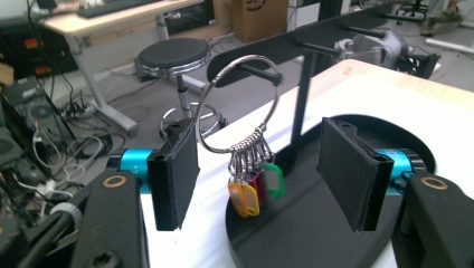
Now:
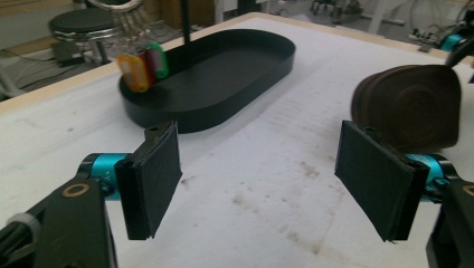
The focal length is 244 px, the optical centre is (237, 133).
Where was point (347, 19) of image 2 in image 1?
[441, 30]
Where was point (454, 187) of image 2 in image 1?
on the gripper
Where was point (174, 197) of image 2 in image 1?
out of view
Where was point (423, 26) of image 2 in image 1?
out of view
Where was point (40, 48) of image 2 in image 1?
[126, 62]
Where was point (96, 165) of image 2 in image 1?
on the gripper
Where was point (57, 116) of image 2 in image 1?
[158, 243]
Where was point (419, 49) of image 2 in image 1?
out of view
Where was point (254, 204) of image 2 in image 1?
out of view
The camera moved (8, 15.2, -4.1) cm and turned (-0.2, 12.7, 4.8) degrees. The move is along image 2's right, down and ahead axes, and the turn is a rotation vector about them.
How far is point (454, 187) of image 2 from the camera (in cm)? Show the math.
Same point in image 1: it moves with the camera, so can't triangulate
Depth ≈ 6.6 cm
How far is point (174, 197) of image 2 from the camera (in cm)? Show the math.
Same point in image 1: out of view, so can't triangulate
Depth ≈ 20.5 cm
